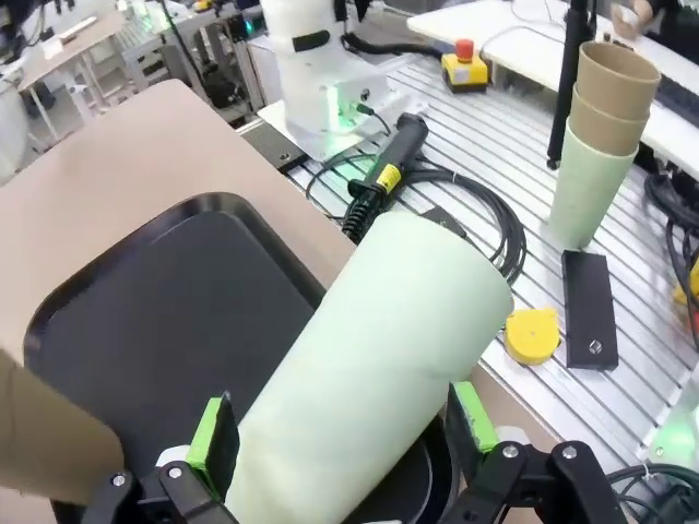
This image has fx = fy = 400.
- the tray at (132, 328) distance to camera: 27.9 centimetres
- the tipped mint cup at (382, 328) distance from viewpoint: 15.5 centimetres
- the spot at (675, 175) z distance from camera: 46.7 centimetres
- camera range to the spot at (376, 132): 59.5 centimetres
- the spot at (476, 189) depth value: 51.8 centimetres
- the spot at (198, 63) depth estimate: 203.5 centimetres
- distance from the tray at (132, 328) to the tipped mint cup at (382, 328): 22.3 centimetres
